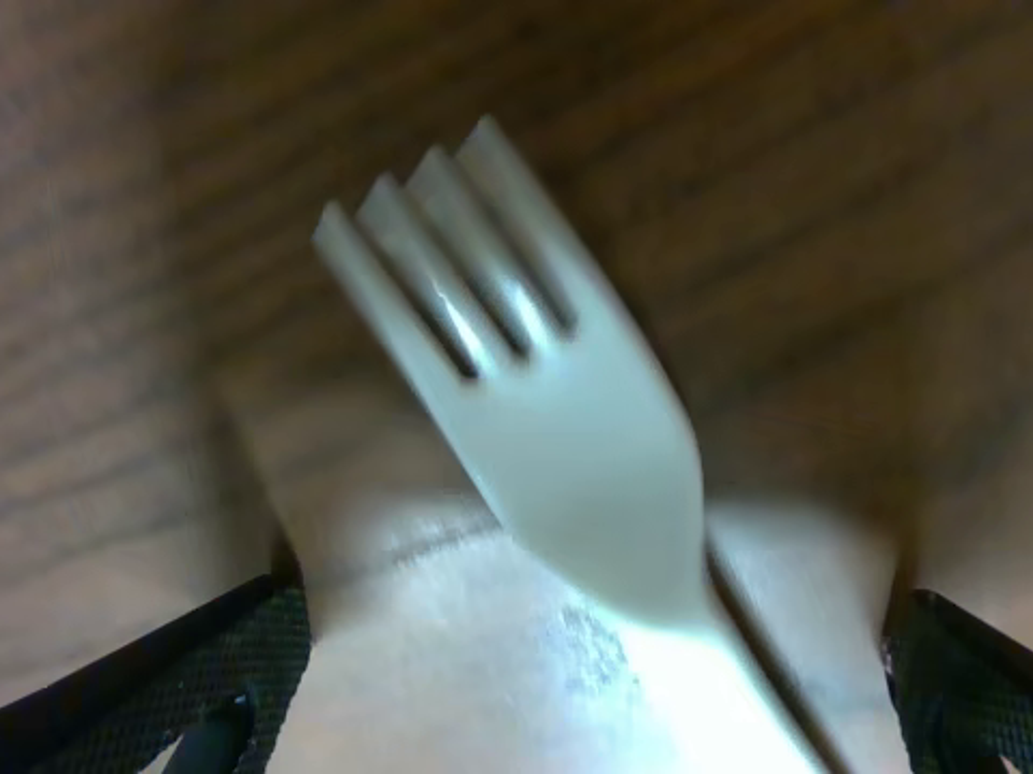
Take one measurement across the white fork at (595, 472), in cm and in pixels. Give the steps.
Actual span ~ 2.8 cm
Edge pixels: (508, 531), (684, 413)
Span in the image = sqrt((684 - 508)**2 + (531 - 413)**2) = 212 px
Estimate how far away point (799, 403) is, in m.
0.09
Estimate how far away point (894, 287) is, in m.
0.08
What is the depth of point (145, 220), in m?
0.08
